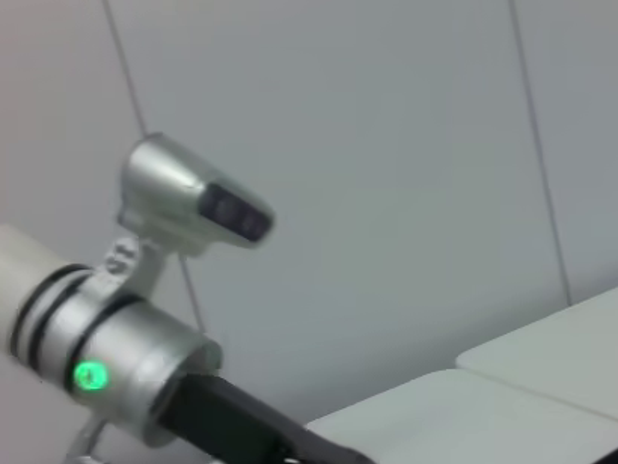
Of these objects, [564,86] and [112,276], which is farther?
[564,86]

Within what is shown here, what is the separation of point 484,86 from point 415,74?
76 mm

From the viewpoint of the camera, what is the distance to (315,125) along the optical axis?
2.842 ft

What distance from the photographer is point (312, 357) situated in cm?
88.8

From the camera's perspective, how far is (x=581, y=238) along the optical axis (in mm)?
968

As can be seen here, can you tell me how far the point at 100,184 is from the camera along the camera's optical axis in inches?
32.06

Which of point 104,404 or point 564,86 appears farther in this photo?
point 564,86

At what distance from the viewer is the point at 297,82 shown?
857 millimetres

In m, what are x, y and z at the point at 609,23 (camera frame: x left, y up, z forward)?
(-0.313, 0.218, 0.948)

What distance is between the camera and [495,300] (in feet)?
3.098

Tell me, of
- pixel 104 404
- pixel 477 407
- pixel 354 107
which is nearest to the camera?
pixel 104 404

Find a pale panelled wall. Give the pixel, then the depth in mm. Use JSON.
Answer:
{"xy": [477, 127], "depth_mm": 916}

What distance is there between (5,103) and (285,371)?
34.6 centimetres

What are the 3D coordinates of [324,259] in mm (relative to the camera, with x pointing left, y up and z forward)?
(-15, -27, 882)

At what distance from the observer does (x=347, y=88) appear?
87.2 centimetres

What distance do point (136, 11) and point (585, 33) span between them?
0.454 meters

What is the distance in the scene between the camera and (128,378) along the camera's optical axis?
47.6 centimetres

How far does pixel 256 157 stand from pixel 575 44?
0.357 meters
